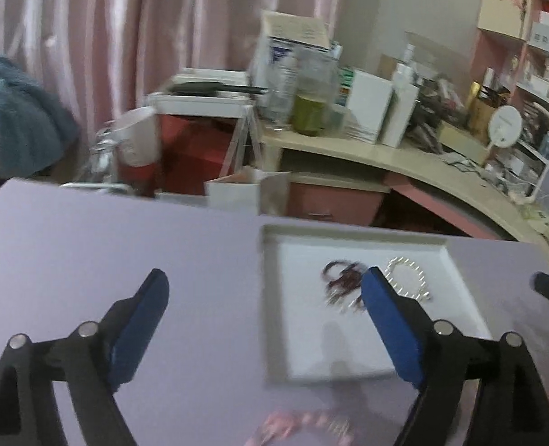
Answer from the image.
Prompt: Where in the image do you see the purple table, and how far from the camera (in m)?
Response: (86, 248), 0.280 m

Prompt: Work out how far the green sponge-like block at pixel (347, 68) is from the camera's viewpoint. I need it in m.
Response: No green sponge-like block in view, so I can't say.

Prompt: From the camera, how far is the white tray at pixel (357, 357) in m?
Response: Estimated at 0.247 m.

